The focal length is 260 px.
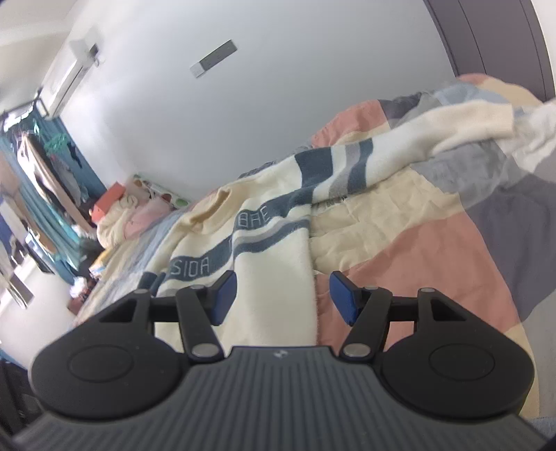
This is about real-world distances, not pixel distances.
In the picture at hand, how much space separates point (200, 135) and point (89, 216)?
3.890 feet

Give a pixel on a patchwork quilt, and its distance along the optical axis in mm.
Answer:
(434,243), 272 mm

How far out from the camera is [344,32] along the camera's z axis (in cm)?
130.7

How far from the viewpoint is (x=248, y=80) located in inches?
60.89

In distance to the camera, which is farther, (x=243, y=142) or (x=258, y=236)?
(x=243, y=142)

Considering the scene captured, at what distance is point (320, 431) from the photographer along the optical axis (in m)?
0.03

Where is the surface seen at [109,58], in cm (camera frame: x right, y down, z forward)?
(-137.7, -124.0, 145.3)

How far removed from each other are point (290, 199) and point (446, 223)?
291mm

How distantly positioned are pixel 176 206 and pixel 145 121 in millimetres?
755

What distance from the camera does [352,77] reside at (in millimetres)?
1468

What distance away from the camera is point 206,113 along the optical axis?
1.70 m

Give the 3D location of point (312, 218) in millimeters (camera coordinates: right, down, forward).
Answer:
(55, 8, 460)

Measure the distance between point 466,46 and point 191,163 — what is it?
2117 mm

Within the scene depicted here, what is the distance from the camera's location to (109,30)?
131.0 cm

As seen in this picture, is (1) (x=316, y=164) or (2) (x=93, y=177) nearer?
(1) (x=316, y=164)

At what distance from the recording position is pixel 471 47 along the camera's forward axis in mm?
955

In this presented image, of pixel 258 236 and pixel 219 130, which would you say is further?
pixel 219 130

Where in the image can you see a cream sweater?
[264, 278]

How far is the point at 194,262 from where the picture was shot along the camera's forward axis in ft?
1.77
